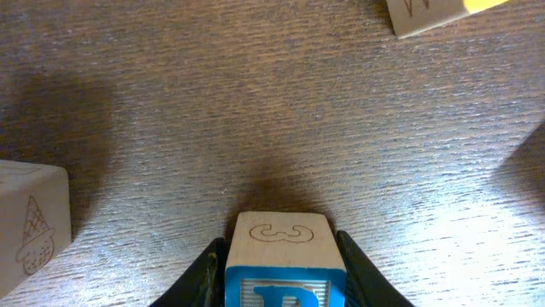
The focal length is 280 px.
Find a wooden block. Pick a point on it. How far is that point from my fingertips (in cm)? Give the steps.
Where the fingertips would meet: pixel (270, 252), depth ≈ 9.5 cm
Wooden block: pixel (284, 269), depth ≈ 7.1 cm
Ahead = object depth - fingertip depth = 7.1 - 9.5 = -2.4 cm
Right of the fingertips ≈ 0.4 cm
Down from the fingertips ≈ -0.4 cm
Straight-line distance = √(ahead² + right² + down²) = √((-2.4)² + 0.4² + (-0.4)²) = 2.5 cm
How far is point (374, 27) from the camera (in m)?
0.084
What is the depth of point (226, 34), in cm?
8.5
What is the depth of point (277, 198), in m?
0.097
